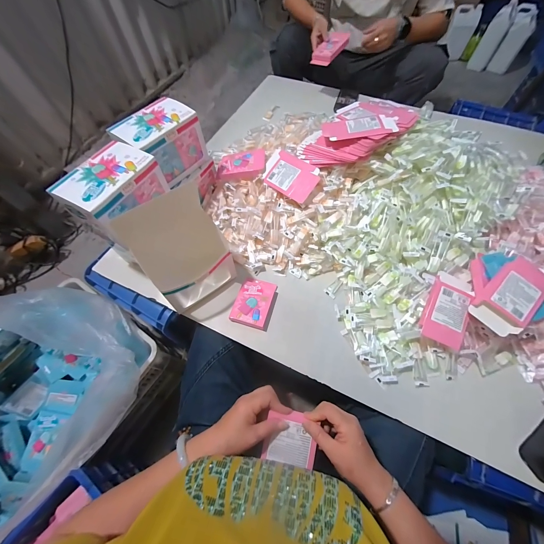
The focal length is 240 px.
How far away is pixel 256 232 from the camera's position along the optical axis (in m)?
0.63

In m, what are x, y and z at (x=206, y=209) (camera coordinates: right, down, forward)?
(-0.191, -0.183, 0.710)

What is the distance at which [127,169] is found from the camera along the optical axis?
471 millimetres

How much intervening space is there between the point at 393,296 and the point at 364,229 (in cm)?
17.0

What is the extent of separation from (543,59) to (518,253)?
6.159ft

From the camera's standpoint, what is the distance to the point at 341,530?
9.54 inches

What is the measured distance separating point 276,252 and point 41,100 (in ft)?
4.31

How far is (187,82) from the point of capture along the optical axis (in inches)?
70.54

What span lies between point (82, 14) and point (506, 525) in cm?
251.7

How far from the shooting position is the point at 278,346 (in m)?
0.55

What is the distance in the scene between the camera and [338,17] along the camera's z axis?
1.14m

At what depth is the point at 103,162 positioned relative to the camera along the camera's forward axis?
47.8cm

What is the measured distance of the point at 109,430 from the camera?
508mm

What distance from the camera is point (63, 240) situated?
3.733 ft

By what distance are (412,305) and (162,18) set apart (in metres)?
2.22

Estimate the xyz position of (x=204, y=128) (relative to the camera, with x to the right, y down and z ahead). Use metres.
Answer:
(-0.513, -1.095, 1.852)

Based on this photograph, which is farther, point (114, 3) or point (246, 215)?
point (114, 3)

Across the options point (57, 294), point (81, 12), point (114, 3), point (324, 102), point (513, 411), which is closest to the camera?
point (513, 411)

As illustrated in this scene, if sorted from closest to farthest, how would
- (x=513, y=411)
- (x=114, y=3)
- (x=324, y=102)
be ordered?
(x=513, y=411), (x=324, y=102), (x=114, y=3)

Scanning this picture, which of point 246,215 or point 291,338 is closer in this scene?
point 291,338

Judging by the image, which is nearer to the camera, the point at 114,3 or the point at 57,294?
the point at 57,294

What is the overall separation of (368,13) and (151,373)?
1655 millimetres

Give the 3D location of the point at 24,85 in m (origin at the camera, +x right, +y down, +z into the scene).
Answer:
(-1.024, -0.773, 1.005)
